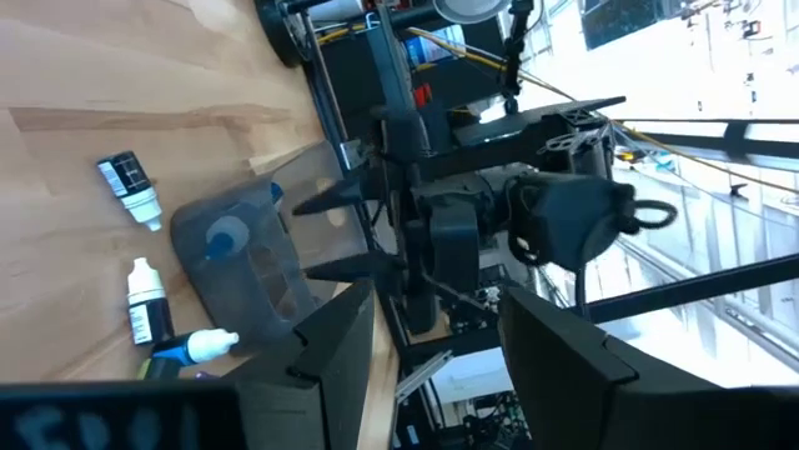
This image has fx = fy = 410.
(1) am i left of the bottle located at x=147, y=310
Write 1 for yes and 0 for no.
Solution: 0
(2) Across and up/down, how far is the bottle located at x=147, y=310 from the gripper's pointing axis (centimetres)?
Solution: Aligning the claw with the bottle located at x=147, y=310 in the gripper frame takes 12.7 cm to the left and 4.3 cm down.
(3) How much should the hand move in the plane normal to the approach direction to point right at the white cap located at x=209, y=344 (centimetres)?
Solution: You'd move 10.2 cm to the left and 6.1 cm down.
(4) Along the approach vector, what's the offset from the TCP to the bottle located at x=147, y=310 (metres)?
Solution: Looks like 0.063 m.
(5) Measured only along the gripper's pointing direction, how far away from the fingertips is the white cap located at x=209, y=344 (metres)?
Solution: Close to 0.063 m.
